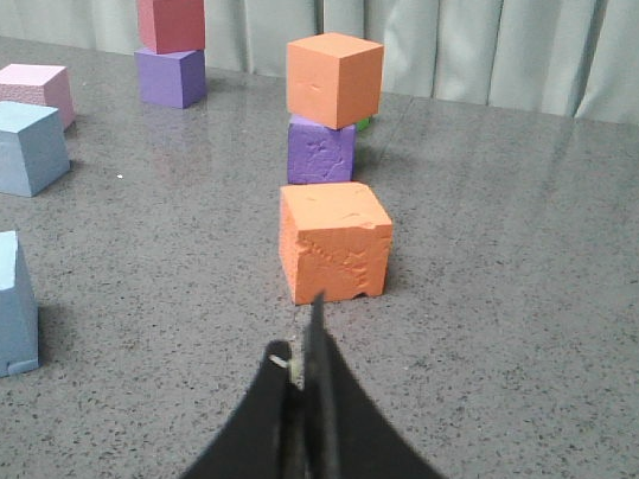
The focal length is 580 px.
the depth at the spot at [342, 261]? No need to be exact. 38 centimetres.
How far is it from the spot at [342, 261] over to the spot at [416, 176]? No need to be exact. 22 centimetres.
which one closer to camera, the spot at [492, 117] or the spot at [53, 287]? The spot at [53, 287].
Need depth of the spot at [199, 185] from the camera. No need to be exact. 53 centimetres.
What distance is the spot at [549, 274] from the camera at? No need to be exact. 44 centimetres.
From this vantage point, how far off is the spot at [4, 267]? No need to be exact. 31 centimetres.
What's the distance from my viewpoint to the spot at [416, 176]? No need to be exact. 57 centimetres.
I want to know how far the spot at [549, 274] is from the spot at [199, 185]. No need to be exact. 30 centimetres.
